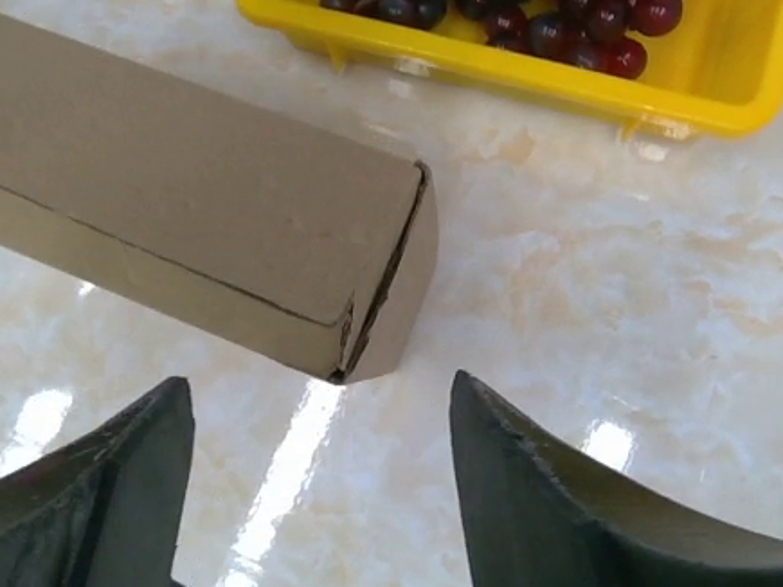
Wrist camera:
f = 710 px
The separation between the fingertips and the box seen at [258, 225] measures 5 centimetres.
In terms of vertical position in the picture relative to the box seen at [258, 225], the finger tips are further down.
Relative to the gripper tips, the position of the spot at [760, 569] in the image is lower.
